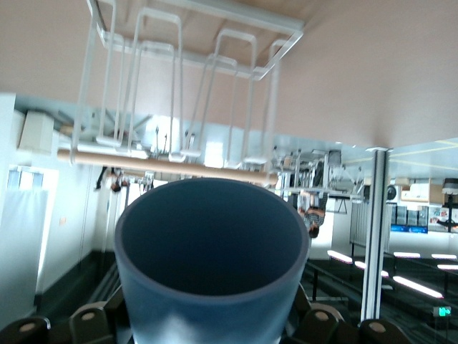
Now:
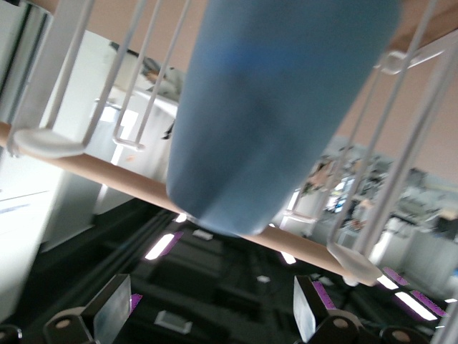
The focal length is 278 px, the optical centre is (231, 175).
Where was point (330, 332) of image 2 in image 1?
on the gripper
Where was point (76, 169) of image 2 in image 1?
[109, 161]
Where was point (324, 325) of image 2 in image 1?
on the gripper
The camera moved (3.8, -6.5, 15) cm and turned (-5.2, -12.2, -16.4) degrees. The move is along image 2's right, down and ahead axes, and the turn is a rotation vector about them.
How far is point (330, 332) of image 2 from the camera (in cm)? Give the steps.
Match in image 1: it moves with the camera, so can't triangulate
Estimated depth ~ 9.8 cm
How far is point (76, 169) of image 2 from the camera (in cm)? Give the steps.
Match in image 1: (109, 161)
Lens distortion: small
Without the rotation = (109, 161) rotated by (5.2, 12.2, 16.4) degrees = (184, 113)
Parallax in x = 184 - 76 = 108 px
Pixels from centre = 184 - 231 = -47 px
Depth = (focal length * move right - pixels from centre * move ahead) / parallax = (278 * 3.8 - (-47) * 15) / 108 = (1056.4 - (-705)) / 108 = 1761.4 / 108 = 16.3 cm
